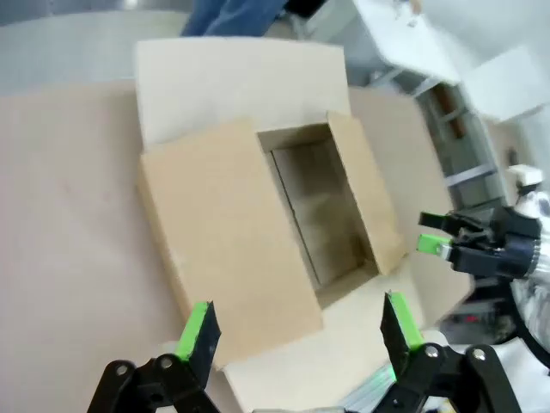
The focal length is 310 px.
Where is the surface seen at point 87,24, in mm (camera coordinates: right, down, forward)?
(-929, -923, 1142)

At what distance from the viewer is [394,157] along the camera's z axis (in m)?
0.740

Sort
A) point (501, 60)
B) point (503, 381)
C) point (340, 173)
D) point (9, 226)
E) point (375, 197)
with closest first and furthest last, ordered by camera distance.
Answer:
point (503, 381) < point (9, 226) < point (375, 197) < point (340, 173) < point (501, 60)

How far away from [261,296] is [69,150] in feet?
1.066

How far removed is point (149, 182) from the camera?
313 mm

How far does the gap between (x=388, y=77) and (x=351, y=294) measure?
1009 millimetres

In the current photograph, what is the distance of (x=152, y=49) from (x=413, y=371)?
376mm

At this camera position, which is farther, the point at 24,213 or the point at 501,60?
the point at 501,60

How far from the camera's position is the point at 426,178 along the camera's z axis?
80.0 centimetres

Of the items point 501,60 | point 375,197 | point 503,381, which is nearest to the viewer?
point 503,381

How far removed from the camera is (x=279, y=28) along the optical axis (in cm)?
182.2

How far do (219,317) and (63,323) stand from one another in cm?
21.3

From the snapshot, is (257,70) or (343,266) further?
(343,266)

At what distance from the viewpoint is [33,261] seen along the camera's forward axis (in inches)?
12.20

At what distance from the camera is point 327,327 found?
39.6 cm

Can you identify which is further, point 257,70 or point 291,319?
point 257,70

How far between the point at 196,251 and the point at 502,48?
117.59 inches

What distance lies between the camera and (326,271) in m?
0.532

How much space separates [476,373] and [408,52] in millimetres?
1243

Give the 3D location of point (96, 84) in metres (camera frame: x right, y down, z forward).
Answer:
(-0.273, -0.193, 0.396)

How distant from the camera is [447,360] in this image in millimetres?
87

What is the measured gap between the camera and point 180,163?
1.042 feet

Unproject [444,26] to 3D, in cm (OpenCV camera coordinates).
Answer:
(118.8, -129.3, 167.7)
